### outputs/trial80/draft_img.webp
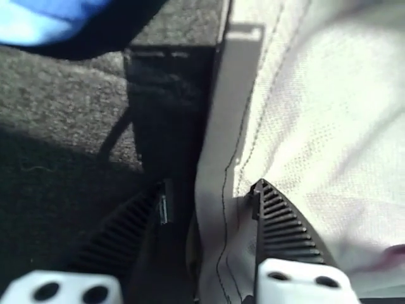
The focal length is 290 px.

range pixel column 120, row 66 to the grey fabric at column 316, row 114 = 8.0 cm.
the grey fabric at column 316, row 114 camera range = 11.9 cm.
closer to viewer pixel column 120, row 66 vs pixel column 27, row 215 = Pixel column 120, row 66.
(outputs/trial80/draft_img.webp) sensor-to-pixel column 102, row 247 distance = 8.7 cm.
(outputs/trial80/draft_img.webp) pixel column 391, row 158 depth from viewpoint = 12.9 cm.
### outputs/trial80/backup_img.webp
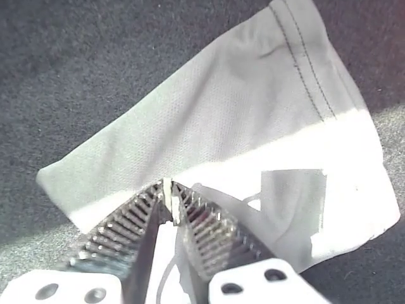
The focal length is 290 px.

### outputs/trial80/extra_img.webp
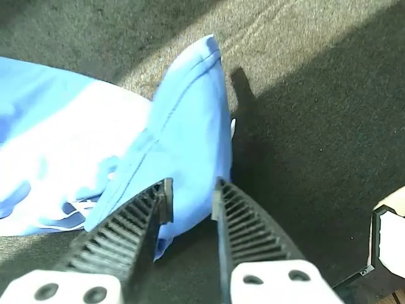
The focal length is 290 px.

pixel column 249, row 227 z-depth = 9.8 cm.
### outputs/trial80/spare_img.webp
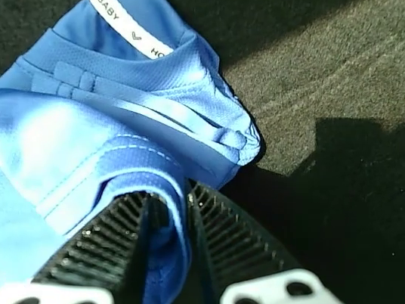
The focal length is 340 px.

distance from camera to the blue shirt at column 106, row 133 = 14.3 cm.
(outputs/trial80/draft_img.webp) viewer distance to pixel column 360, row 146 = 12.7 cm.
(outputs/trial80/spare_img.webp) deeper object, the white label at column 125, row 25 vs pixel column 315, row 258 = Pixel column 315, row 258.
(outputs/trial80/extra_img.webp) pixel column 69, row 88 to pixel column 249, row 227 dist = 21.3 cm.
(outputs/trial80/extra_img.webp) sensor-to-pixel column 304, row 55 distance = 24.5 cm.
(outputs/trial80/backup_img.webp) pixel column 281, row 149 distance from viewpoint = 15.6 cm.
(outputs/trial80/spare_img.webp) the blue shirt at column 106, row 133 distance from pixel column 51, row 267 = 6.8 cm.
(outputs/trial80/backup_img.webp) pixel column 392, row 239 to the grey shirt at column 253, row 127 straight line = 11.4 cm.
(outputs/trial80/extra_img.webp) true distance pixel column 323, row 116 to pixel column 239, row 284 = 21.3 cm.
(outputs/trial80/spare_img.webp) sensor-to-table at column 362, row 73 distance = 17.2 cm.
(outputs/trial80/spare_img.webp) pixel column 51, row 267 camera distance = 8.5 cm.
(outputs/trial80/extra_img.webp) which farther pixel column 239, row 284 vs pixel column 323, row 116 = Pixel column 323, row 116.
